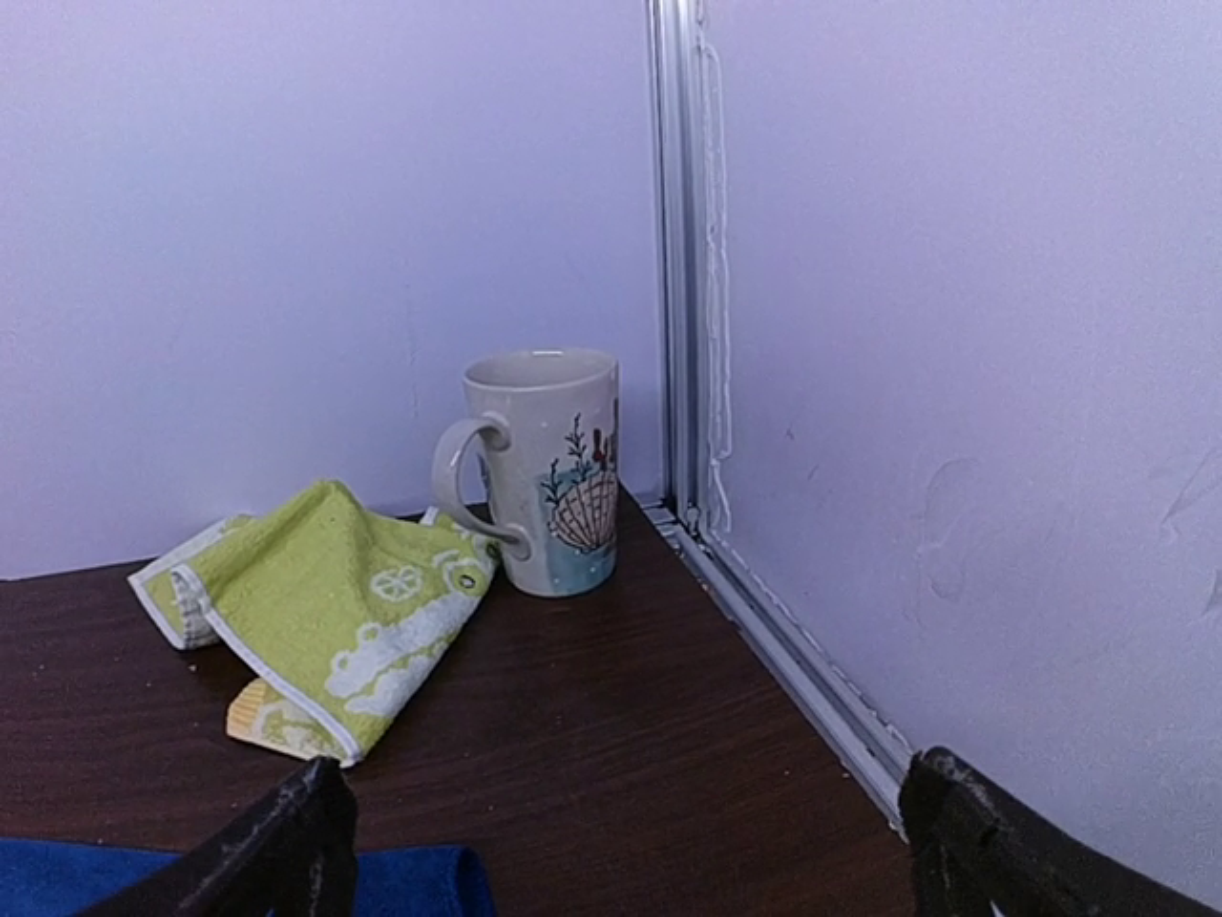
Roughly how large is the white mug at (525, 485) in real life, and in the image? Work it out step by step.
Real size ≈ 15.2 cm
Edge pixels: (525, 352), (525, 591)
Size in pixels = 591 − 352 = 239 px
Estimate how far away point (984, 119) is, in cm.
20.8
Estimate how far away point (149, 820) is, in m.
0.22
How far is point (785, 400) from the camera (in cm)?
40.7
